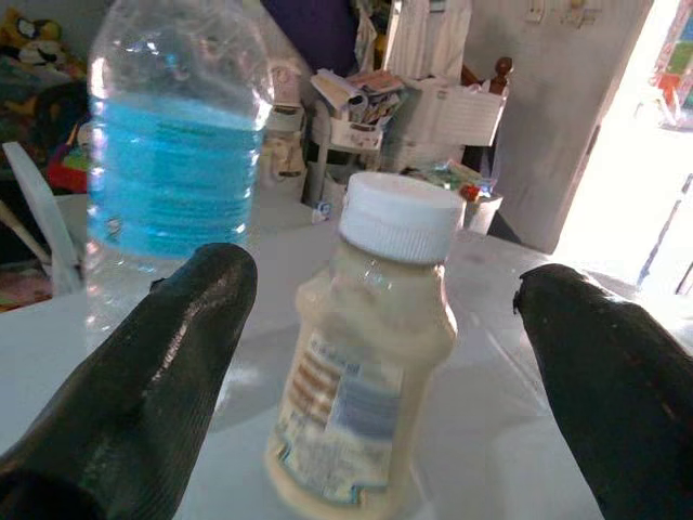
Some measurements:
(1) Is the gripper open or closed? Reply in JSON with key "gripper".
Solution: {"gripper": "open"}
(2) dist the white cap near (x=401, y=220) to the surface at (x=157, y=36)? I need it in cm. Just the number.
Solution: 10.2
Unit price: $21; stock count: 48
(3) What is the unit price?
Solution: $21
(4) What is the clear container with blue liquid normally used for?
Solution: Holding liquids
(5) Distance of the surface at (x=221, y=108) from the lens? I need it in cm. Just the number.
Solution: 14.7
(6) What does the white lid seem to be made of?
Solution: Plastic
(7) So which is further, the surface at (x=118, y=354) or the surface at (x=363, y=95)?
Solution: surface at (x=363, y=95)
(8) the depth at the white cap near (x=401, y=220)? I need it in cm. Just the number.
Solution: 13.3
